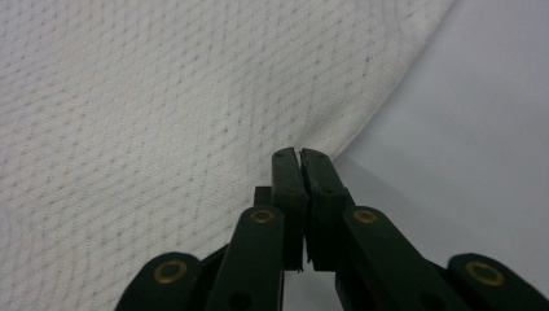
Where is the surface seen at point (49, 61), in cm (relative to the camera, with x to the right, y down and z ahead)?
(-11.9, -5.0, 14.8)

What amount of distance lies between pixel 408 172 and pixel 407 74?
4.4 centimetres

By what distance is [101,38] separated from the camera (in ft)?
0.480

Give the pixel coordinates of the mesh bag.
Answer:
(161, 97)

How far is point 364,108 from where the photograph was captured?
12.4cm

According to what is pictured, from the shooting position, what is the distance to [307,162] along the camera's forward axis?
0.092 meters

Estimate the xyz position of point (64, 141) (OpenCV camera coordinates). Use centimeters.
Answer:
(-10.6, -0.7, 14.1)

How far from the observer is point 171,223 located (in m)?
0.117

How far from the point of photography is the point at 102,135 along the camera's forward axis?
0.462 ft

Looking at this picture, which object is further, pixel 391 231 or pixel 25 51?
pixel 25 51

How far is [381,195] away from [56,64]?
0.175m

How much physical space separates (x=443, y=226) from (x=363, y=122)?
0.053 m

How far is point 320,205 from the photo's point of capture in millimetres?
75

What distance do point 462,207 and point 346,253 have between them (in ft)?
0.234

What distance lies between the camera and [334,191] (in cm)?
7.6

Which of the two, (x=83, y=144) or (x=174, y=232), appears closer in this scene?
(x=174, y=232)

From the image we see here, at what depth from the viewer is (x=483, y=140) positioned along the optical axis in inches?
4.55

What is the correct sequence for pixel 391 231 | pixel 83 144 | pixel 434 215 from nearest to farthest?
pixel 391 231
pixel 434 215
pixel 83 144
